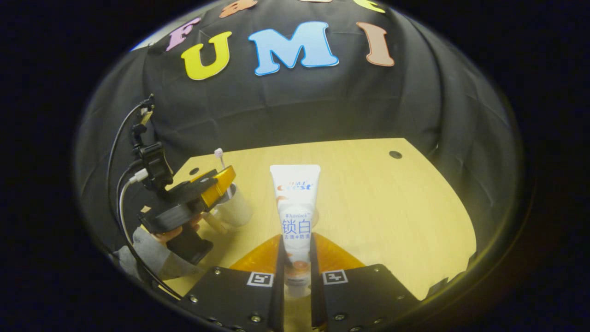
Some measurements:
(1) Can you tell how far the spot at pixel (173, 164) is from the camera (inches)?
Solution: 27.2 in
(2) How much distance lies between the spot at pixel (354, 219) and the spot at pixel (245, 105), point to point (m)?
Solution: 0.652 m
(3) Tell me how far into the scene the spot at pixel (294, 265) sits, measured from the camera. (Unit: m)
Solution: 0.123 m
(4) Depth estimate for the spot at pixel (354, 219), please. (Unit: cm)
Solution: 28.2 cm
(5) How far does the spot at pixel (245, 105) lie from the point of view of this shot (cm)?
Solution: 58.8 cm
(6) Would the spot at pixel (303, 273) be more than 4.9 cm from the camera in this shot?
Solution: yep
